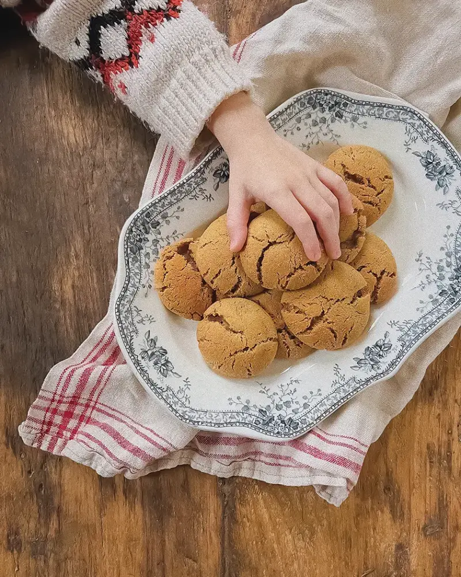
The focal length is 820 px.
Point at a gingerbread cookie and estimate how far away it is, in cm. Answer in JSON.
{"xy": [329, 309], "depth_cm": 59.1}
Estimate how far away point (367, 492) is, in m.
0.650
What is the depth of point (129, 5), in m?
0.592
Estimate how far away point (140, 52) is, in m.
0.593
